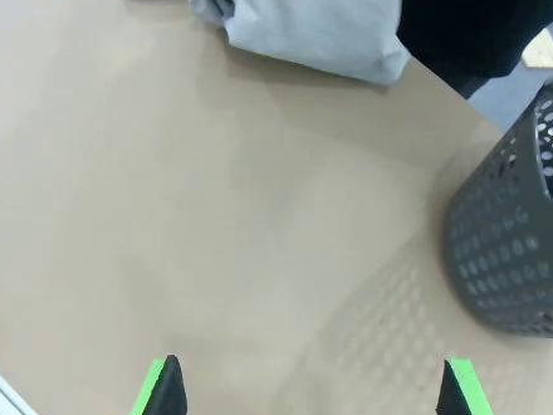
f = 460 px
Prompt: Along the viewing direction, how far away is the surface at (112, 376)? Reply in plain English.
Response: I'd say 38.9 centimetres.

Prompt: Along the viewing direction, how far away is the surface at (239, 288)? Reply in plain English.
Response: I'd say 43.2 centimetres.

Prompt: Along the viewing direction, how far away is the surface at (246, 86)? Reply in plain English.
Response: I'd say 50.4 centimetres.

